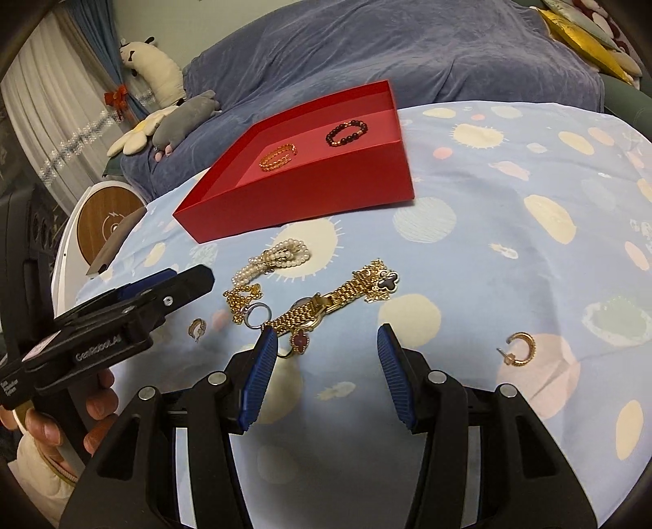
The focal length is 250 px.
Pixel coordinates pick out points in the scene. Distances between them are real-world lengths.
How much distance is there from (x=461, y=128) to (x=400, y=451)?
315 millimetres

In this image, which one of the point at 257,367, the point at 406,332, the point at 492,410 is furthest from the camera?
the point at 406,332

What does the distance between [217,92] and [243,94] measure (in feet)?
0.99

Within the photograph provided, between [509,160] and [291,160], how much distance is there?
265 mm

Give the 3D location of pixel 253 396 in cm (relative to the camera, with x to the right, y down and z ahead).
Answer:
(-2.4, 4.4, 7.3)

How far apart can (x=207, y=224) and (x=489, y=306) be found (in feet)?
0.83

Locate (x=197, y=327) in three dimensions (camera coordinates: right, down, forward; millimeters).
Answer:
(-106, 52, 183)

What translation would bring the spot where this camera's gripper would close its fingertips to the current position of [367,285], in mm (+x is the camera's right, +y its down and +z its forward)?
(24, -24, 21)

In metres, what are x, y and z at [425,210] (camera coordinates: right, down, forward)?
(0.075, -0.041, 0.176)

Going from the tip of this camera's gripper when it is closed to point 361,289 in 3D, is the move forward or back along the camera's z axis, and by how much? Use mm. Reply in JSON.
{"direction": "forward", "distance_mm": 21}

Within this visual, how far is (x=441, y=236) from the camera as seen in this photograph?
155 millimetres

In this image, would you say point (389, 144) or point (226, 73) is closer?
point (389, 144)

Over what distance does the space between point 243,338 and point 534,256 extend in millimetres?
199

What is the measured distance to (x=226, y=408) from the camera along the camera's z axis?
2.50 inches

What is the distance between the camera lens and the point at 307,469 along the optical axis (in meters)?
0.09

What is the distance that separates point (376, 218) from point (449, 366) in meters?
0.12

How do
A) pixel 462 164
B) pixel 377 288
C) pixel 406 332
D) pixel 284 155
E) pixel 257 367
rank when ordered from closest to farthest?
pixel 257 367, pixel 406 332, pixel 377 288, pixel 462 164, pixel 284 155

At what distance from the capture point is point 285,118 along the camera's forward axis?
360mm

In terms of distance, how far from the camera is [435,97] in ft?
1.92

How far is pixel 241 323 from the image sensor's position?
17.0 cm

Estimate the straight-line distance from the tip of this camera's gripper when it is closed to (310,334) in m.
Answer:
0.02

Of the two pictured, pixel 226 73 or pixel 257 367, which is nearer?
pixel 257 367

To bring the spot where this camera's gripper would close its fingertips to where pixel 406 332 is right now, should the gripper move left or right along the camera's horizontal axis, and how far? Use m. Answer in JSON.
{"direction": "right", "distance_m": 0.041}

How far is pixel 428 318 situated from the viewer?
0.12m

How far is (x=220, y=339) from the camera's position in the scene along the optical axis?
167mm

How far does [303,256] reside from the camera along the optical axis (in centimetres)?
18.6
